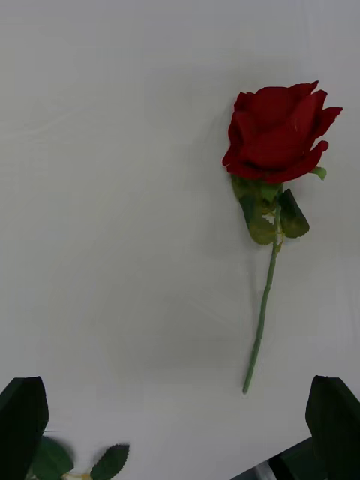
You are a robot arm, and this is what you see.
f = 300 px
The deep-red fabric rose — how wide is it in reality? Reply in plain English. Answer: I'd say 2.8 in.
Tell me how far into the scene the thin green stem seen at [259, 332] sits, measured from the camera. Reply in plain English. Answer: Roughly 12.4 in.
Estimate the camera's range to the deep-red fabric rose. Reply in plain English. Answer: 8.4 in from the camera.
